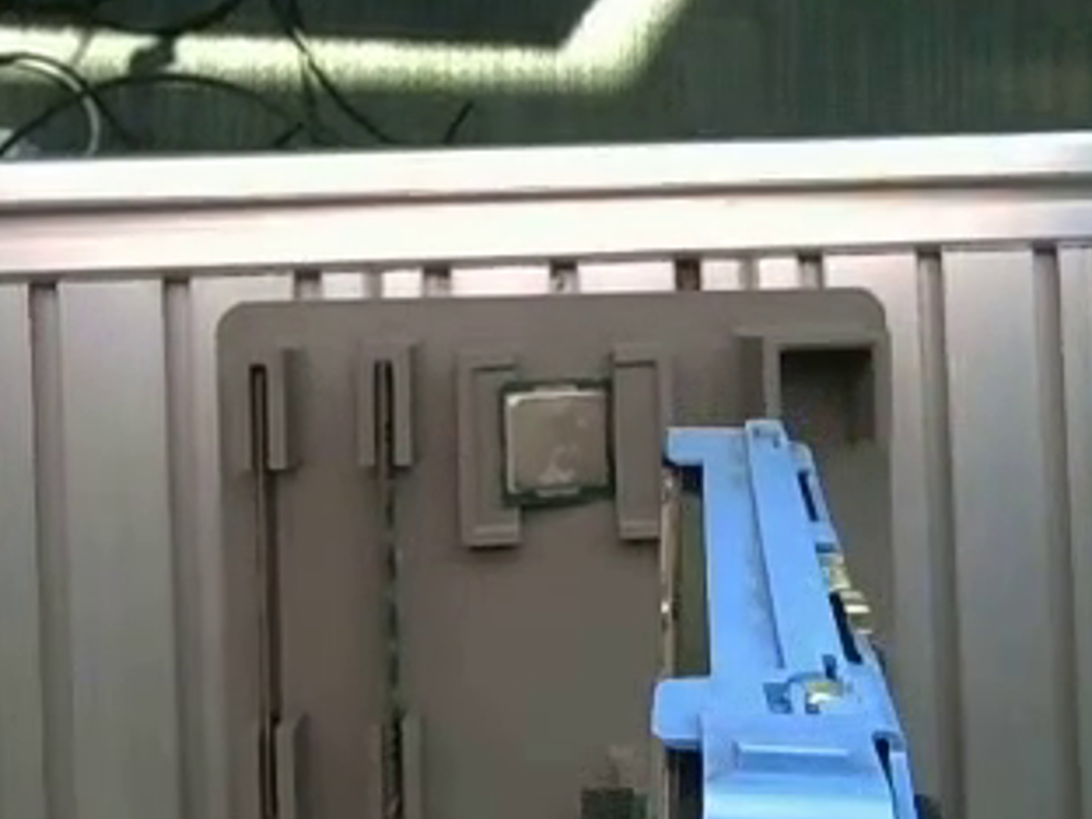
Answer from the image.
Input: Considering only the disk and the square chip at 558,442, is the disk in the background or the foreground?
A) the foreground
B) the background
Output: A
Input: In a left-right mirrored copy of the photo, which side of the disk is the square chip at 558,442 on, right or left?
A) left
B) right
Output: B
Input: If the square chip at 558,442 were pushed toward the right edge of the photo, would it get horizontally farther from the disk?
A) yes
B) no
Output: B
Input: After exchanging the positions of the disk and the square chip at 558,442, would the camera see the square chip at 558,442 as the nearer of the two?
A) no
B) yes
Output: B
